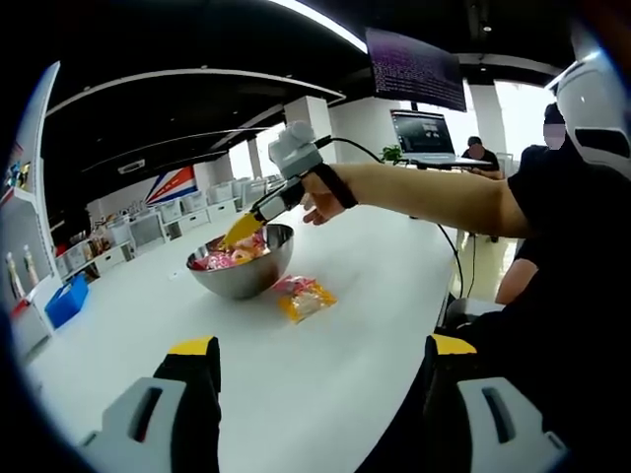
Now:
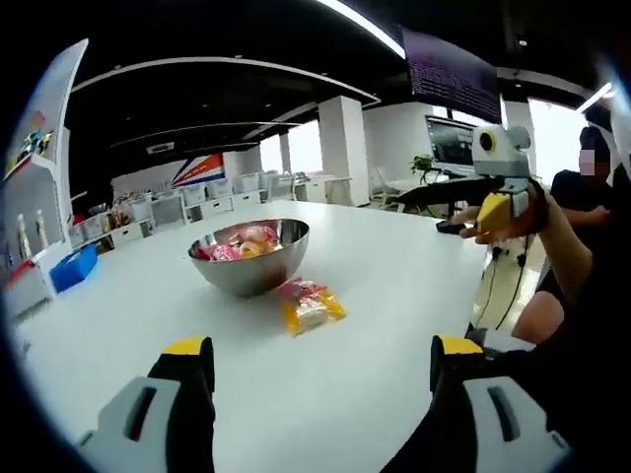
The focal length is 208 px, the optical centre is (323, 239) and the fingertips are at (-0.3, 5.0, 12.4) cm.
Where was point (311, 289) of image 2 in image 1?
[302, 283]
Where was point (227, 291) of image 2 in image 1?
[226, 296]
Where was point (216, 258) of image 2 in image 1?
[212, 268]
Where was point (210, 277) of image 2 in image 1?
[209, 285]
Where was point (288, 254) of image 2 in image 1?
[277, 256]
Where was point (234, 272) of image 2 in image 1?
[231, 277]
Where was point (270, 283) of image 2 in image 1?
[264, 284]
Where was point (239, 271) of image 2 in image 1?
[235, 276]
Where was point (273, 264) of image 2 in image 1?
[265, 266]
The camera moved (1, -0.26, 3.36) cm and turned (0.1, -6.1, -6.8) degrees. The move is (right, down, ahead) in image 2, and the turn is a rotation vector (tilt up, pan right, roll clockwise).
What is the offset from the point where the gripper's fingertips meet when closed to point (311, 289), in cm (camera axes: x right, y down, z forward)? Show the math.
Same point in image 1: (302, 283)
Lens distortion: small
Corrected for the turn = (302, 283) rotated by (-0.1, 6.1, 6.8) degrees = (319, 282)
Parallax in x = 319 - 311 = 8 px, too small to triangulate
Depth by eye ~ 28.8 cm
Right of the camera = (x - centre x) * depth / focal length = (311 - 323) * 28.8 / 208 = -1.7 cm
Down from the camera = (y - centre y) * depth / focal length = (289 - 239) * 28.8 / 208 = 6.9 cm
From the fingertips = (right, down, depth) - fingertips = (-1.7, 6.9, 28.8) - (-0.3, 5.0, 12.4) = (-1.4, 1.9, 16.4) cm
Would the fingertips close on that exact spot? no
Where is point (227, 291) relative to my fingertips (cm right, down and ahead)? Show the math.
Same point in image 1: (226, 296)
Lens distortion: too large to triangulate
Depth by eye ~ 27.1 cm
Right of the camera ~ -13.8 cm
Down from the camera ~ 7.4 cm
From the fingertips = (right, down, depth) - fingertips = (-13.8, 7.4, 27.1) - (-0.3, 5.0, 12.4) = (-13.5, 2.4, 14.7) cm
Would the fingertips close on that exact spot? no
